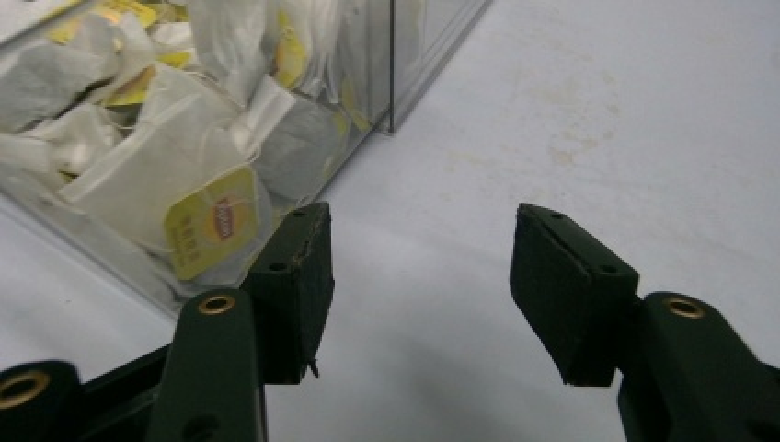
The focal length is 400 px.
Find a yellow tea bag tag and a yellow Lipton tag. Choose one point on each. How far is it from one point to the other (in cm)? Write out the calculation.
Yellow tea bag tag: at (291, 50), depth: about 13.4 cm
Yellow Lipton tag: at (212, 221), depth: about 11.4 cm
Offset across the image: about 6.0 cm
Depth offset = 13.4 - 11.4 = 2.0 cm
Straight-line distance = sqrt(offset across the image^2 + depth offset^2) = sqrt(6.0^2 + 2.0^2) = 6.3 cm
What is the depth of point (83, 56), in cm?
11.9
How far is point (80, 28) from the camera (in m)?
0.13
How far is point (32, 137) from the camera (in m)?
0.11
